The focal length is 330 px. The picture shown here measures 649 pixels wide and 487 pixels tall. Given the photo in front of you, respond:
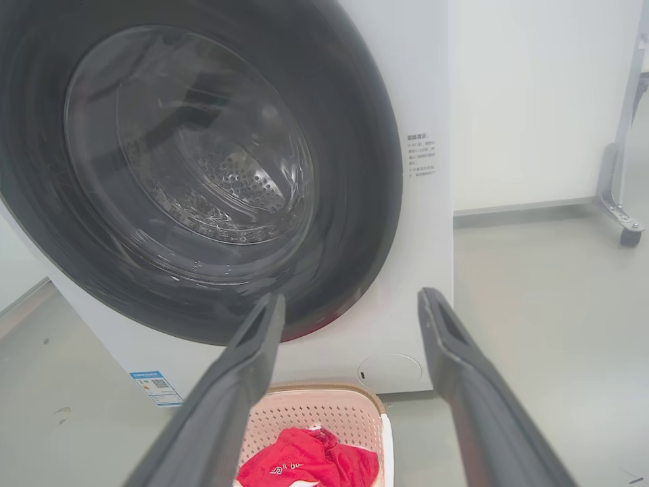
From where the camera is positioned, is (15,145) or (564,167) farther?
(564,167)

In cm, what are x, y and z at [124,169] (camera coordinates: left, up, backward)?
(24.4, 9.0, -43.2)

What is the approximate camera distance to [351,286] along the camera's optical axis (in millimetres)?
402

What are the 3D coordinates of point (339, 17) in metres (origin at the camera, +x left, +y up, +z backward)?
(-0.012, 0.178, -0.277)

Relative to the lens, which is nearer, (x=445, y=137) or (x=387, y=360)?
(x=445, y=137)

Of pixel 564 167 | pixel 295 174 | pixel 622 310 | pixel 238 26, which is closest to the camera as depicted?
pixel 238 26

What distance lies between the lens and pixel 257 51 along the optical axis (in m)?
0.32

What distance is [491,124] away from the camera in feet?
2.93

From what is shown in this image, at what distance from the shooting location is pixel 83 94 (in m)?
0.38

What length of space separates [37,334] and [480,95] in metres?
1.53

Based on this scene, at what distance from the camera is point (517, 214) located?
104.8cm

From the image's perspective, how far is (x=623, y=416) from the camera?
48.0cm

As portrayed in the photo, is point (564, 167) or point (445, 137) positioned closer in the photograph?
point (445, 137)

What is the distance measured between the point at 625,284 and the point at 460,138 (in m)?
0.54

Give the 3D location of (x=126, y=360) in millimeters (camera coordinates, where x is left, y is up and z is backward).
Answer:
(360, -214, -615)

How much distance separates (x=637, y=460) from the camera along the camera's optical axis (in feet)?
1.39

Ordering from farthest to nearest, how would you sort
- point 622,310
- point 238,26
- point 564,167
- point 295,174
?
point 564,167 > point 622,310 > point 295,174 > point 238,26

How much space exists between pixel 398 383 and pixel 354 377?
0.259ft

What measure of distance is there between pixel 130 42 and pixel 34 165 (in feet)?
0.57

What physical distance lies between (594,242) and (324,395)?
0.85 meters

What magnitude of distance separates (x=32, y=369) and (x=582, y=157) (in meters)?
1.68

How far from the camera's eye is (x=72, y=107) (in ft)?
1.26

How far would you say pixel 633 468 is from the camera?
0.42m
